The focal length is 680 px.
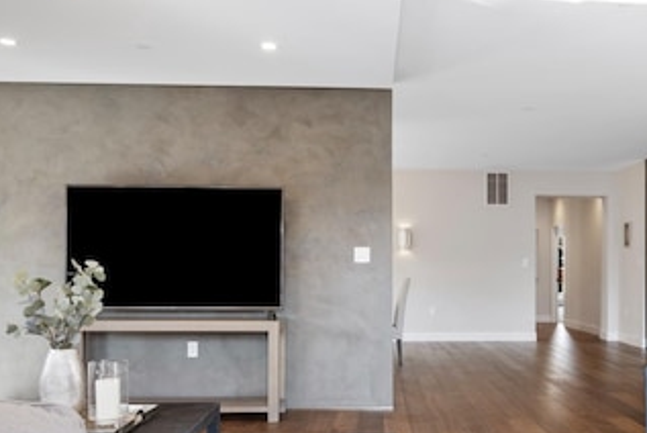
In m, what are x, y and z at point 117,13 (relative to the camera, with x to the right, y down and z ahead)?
(-1.06, -1.06, 3.85)

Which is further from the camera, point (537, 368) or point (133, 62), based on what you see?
point (537, 368)

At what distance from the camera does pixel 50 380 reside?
9.31ft

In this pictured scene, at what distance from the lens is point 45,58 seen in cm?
467

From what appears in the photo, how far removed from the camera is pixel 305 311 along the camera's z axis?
5090 mm

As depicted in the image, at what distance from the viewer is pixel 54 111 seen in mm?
5302

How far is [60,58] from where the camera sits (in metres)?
4.66

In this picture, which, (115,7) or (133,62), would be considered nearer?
(115,7)

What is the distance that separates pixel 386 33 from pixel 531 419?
278 centimetres

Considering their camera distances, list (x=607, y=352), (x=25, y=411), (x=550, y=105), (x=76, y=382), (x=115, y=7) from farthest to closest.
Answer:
(x=607, y=352) > (x=550, y=105) > (x=115, y=7) > (x=76, y=382) > (x=25, y=411)

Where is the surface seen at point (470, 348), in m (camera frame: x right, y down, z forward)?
(1.91, 1.71, 8.51)

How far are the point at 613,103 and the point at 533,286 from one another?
4202 millimetres

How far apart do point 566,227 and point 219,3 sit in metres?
9.86

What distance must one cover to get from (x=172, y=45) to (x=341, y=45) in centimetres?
103

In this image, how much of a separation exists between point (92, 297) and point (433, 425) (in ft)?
8.23

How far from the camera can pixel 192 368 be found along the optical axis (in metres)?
5.12

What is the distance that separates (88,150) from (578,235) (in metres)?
8.57

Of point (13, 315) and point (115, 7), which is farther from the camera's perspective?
point (13, 315)

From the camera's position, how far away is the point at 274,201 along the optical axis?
4965mm

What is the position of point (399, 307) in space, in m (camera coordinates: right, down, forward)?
(0.84, 1.00, 7.31)

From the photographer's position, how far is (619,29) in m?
3.98

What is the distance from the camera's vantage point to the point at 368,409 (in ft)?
16.3

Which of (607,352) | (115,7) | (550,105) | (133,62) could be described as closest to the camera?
(115,7)
